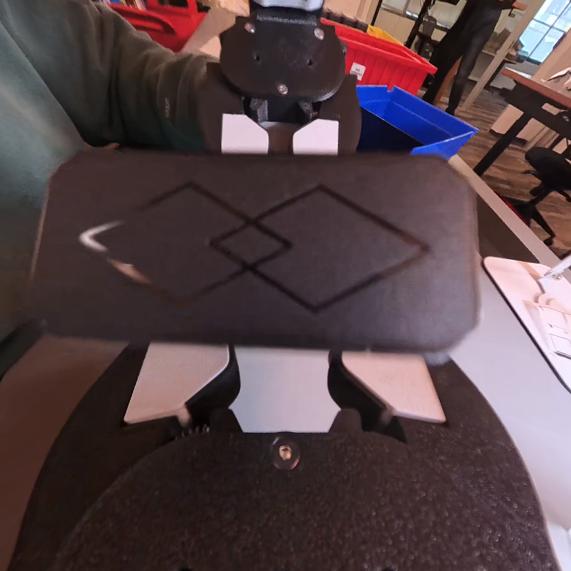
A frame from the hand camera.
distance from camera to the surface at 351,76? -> The range from the camera to the surface at 351,76 is 14.2 cm.
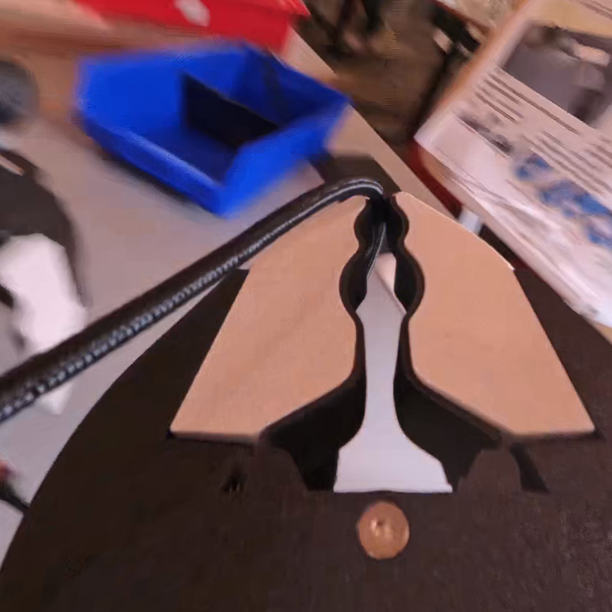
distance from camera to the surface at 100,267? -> The range from the camera to the surface at 100,267 is 43.7 cm.
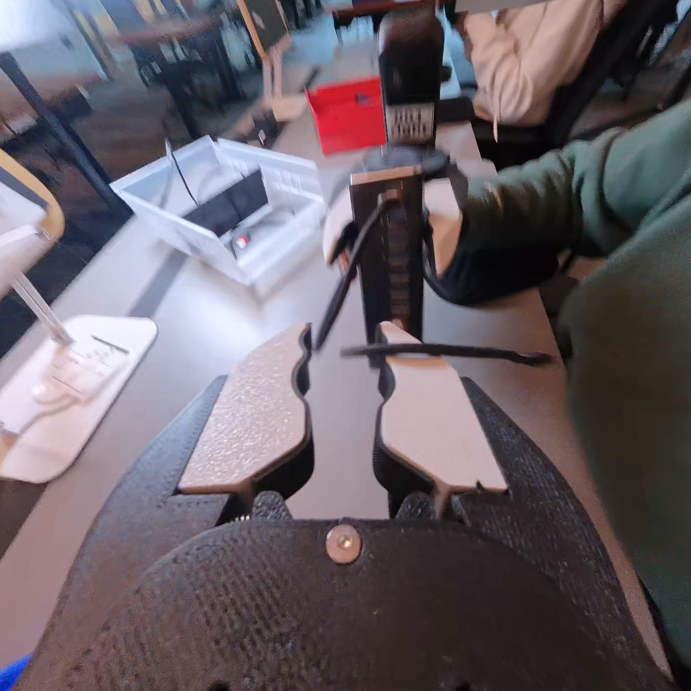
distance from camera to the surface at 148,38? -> The range from the camera to the surface at 148,38 is 224.5 cm.
